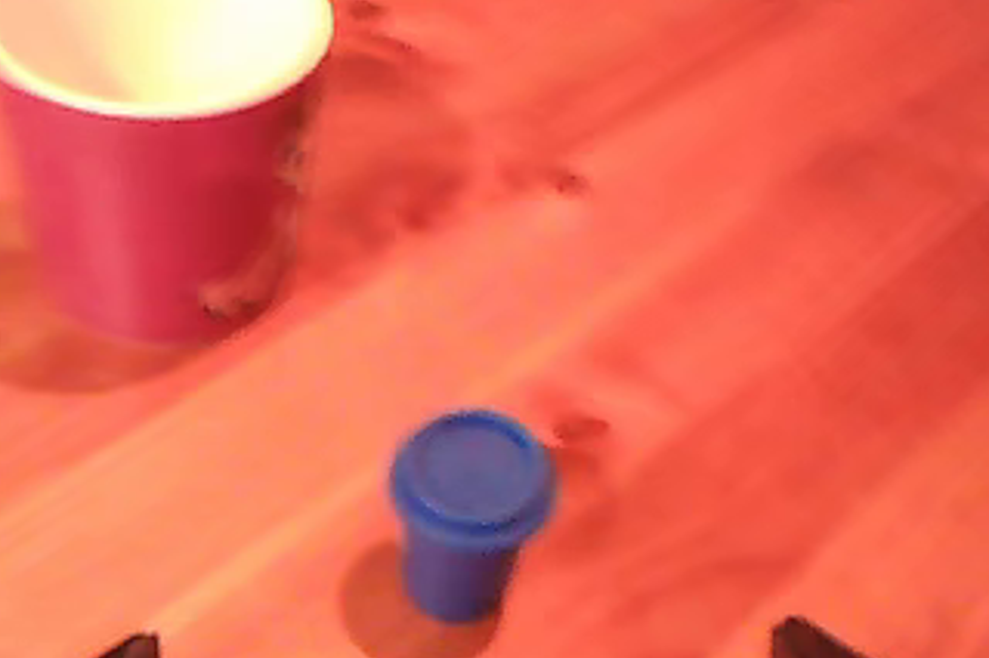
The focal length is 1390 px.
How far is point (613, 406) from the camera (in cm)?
36.5
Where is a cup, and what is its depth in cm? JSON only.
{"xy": [152, 47], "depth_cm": 37.1}
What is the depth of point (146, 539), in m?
0.321
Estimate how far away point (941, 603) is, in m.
0.330
